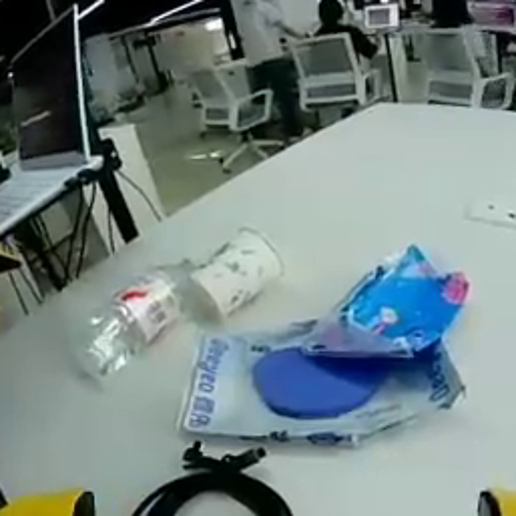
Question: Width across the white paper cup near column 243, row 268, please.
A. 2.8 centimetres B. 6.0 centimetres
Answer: B

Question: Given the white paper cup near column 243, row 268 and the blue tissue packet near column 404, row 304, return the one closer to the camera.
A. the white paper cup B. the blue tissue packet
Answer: B

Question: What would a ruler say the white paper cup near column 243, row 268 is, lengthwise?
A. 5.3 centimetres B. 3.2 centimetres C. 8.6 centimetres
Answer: C

